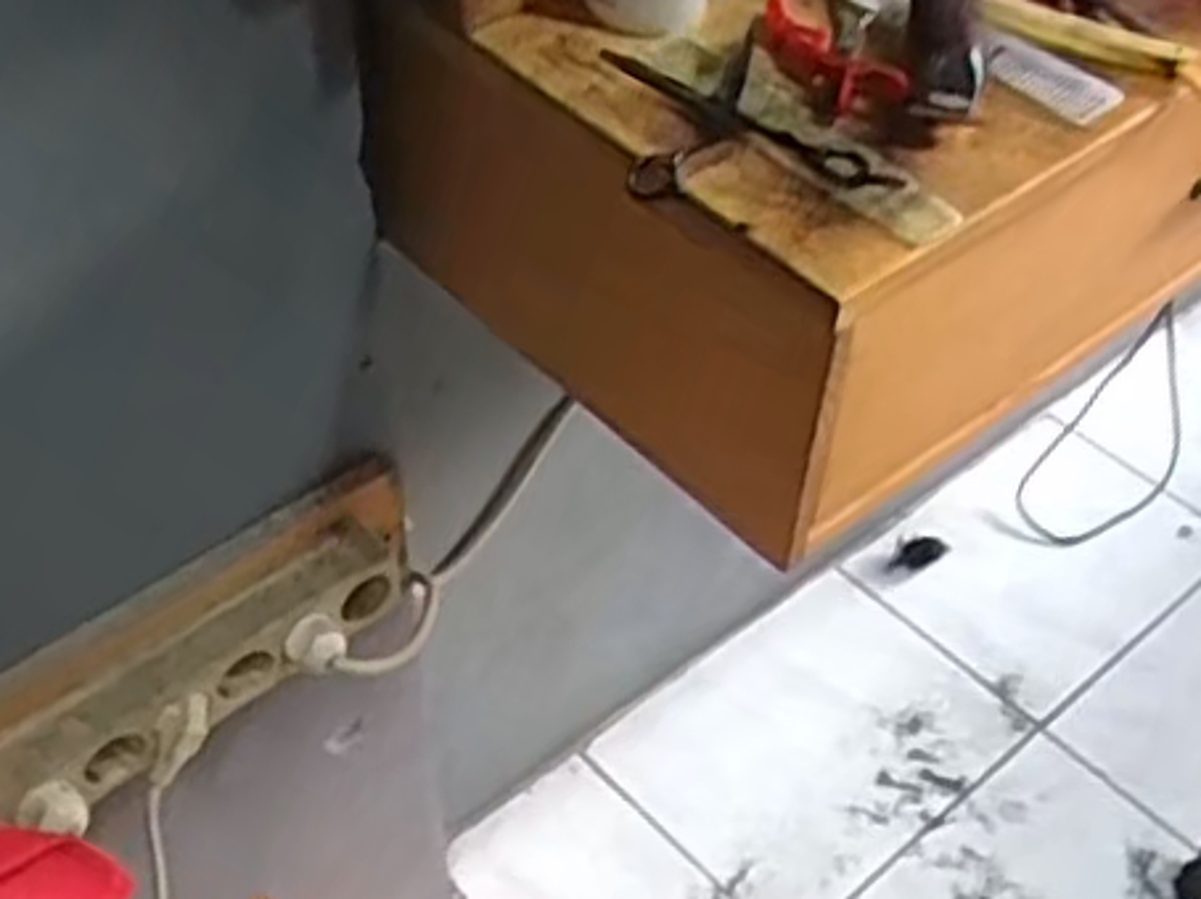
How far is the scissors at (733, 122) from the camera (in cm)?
70.3
